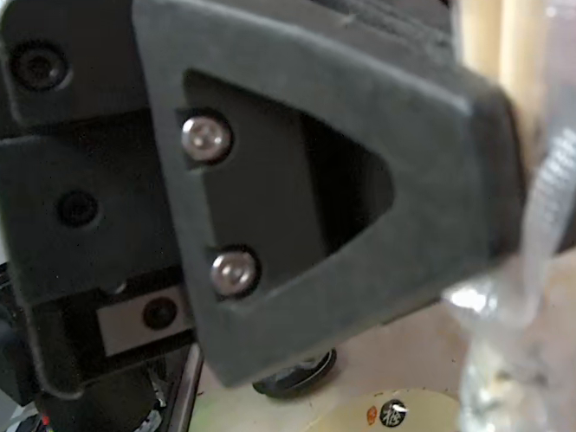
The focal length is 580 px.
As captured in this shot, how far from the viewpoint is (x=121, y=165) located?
0.399ft

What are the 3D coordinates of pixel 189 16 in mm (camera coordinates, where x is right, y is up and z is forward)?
(-13, 27, 92)

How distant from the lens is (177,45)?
0.316ft

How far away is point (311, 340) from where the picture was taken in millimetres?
94

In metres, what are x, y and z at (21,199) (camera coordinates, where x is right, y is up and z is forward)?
(-0.042, 0.004, 0.120)

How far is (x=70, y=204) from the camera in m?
0.124

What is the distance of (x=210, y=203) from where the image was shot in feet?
0.328

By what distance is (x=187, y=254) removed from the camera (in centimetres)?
11.0

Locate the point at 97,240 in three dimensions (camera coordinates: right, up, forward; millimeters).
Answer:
(-31, -3, 125)

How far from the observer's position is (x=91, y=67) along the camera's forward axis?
0.114m

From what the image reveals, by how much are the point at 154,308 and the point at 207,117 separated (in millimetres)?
49

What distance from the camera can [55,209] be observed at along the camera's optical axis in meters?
0.122

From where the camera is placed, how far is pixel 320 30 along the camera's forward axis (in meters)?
0.076
